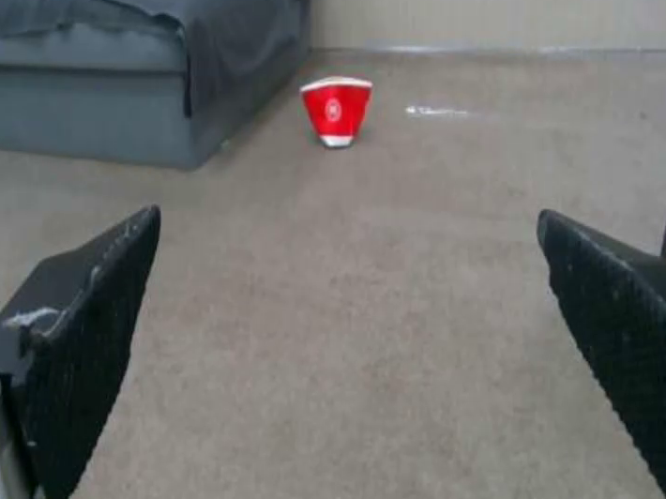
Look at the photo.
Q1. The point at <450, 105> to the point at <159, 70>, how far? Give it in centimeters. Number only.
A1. 69.1

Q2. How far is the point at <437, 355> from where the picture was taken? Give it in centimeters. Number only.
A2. 54.6

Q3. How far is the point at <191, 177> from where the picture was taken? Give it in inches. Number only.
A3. 35.8

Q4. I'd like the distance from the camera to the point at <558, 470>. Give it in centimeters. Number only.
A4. 43.9

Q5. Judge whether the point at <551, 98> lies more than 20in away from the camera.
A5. Yes

